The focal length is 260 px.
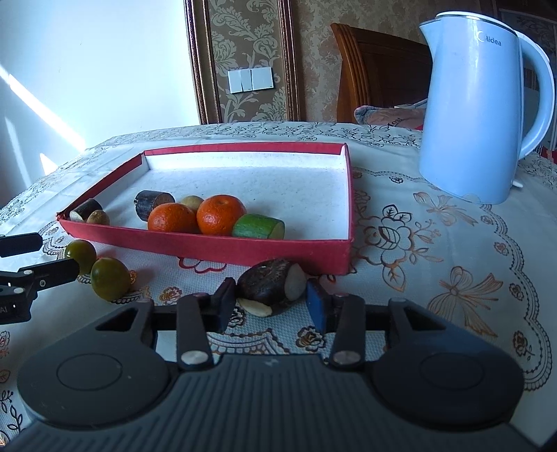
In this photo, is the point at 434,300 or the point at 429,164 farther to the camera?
the point at 429,164

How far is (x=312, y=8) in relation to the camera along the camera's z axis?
839 millimetres

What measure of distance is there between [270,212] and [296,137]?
0.840ft

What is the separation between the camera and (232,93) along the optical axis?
871 millimetres

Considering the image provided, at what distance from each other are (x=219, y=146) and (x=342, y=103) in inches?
36.44

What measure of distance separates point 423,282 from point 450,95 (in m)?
0.222

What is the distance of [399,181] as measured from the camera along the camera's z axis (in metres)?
0.284

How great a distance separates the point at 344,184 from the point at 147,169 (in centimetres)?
30.4

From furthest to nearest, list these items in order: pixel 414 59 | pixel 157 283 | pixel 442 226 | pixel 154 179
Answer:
pixel 414 59, pixel 154 179, pixel 442 226, pixel 157 283

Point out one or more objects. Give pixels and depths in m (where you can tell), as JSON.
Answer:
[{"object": "patterned tablecloth", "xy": [453, 278], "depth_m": 0.157}, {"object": "dark brown chunk", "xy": [268, 283], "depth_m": 0.127}, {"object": "light blue kettle", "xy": [480, 104]}]

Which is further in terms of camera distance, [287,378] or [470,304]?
[470,304]

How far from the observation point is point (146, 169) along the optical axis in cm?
38.0

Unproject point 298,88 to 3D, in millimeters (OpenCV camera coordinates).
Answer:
(114, -545, 978)

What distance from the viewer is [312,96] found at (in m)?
1.052

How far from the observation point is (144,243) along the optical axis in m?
0.206

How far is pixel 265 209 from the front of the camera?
0.837ft

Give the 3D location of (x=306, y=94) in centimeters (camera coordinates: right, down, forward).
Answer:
(15.8, -54.9, 103.8)

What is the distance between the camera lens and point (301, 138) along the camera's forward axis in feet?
1.475
